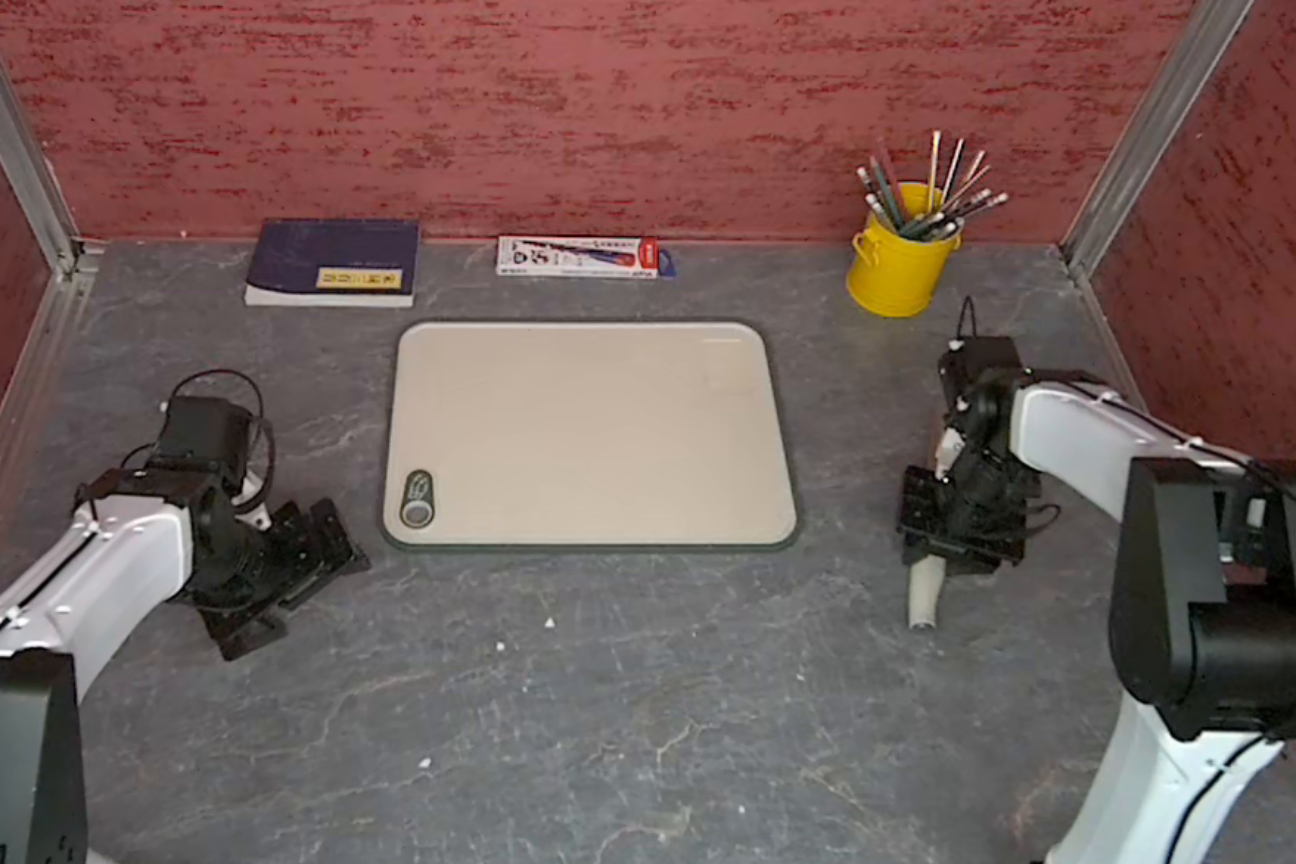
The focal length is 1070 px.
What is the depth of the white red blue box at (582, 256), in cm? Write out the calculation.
Opposite edges: (490, 256), (674, 256)
True span ~ 21.1 cm
Span in the image = 674 - 490 = 184 px
Depth = focal length * true span / span in the image = 1070 * 21.1 / 184 = 122.7 cm
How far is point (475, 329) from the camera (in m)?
1.15
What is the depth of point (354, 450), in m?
1.06
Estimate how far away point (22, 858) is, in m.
0.44
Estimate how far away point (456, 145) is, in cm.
116.6
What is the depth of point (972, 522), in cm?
86.2
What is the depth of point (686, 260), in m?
1.23
